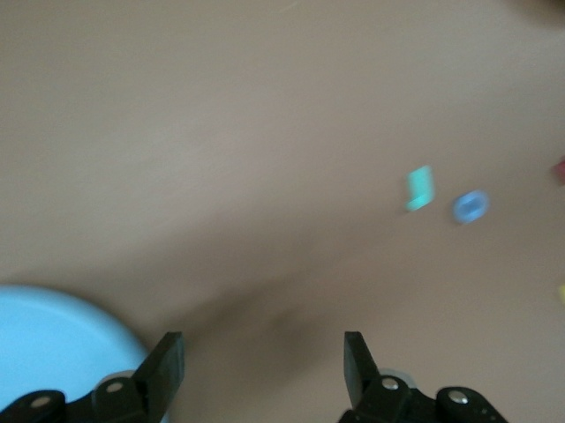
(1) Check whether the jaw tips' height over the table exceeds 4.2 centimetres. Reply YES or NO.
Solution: YES
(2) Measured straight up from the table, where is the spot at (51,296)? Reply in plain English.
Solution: The spot at (51,296) is 1.8 centimetres above the table.
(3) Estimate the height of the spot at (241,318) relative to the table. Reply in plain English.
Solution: Relative to the table, the height of the spot at (241,318) is 0.0 centimetres.
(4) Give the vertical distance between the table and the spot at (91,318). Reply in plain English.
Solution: Relative to the table, the height of the spot at (91,318) is 1.9 centimetres.
